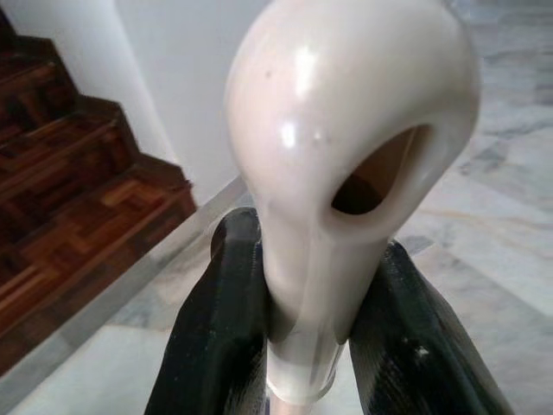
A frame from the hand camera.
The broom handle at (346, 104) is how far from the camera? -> From the viewpoint of this photo, the broom handle at (346, 104) is 0.055 m away.
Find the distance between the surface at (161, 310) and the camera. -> Seen from the camera, the surface at (161, 310) lies at a depth of 0.911 m.
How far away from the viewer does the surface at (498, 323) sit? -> Relative to the camera, the surface at (498, 323) sits at a depth of 0.795 m.
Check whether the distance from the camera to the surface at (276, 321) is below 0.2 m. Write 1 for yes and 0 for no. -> 1
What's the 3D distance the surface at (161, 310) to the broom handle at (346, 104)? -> The Euclidean distance from the surface at (161, 310) to the broom handle at (346, 104) measures 0.957 m.
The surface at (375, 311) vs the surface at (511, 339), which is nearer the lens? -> From the camera's viewpoint, the closer of the surface at (375, 311) and the surface at (511, 339) is the surface at (375, 311).
